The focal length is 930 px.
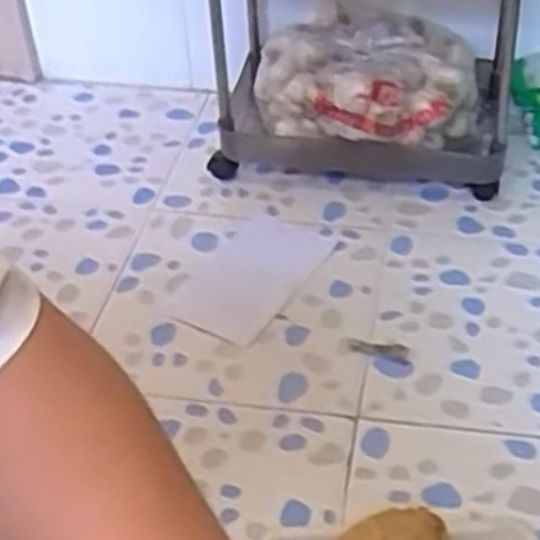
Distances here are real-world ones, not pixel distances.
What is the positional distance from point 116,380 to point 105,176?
86.1cm

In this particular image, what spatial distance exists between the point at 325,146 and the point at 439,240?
0.191 meters

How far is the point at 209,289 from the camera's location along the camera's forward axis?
1.069m

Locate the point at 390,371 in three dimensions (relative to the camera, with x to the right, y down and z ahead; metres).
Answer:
(0.126, 0.105, 0.968)

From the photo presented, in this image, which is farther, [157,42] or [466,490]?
[157,42]

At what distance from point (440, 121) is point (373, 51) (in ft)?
0.402

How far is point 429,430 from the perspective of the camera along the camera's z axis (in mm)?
908

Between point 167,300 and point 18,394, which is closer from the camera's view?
point 18,394

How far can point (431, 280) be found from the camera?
3.529 ft

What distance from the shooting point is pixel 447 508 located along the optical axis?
2.755ft

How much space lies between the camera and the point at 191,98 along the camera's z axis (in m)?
1.373

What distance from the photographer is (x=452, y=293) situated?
1066mm

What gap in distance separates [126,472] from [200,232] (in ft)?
2.564

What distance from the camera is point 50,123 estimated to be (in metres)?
1.334

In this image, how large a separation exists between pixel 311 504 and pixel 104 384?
488 millimetres

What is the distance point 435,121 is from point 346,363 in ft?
1.097

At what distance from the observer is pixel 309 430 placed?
0.916 metres

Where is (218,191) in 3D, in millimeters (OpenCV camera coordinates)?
(-65, -102, 1213)

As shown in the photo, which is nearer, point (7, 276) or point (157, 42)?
point (7, 276)

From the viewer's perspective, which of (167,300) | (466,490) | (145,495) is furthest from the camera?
(167,300)

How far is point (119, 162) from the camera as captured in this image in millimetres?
1297

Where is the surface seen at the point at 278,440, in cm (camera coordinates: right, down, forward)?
(1.0, 16.3, 91.3)

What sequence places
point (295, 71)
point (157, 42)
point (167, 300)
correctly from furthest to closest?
point (157, 42), point (295, 71), point (167, 300)
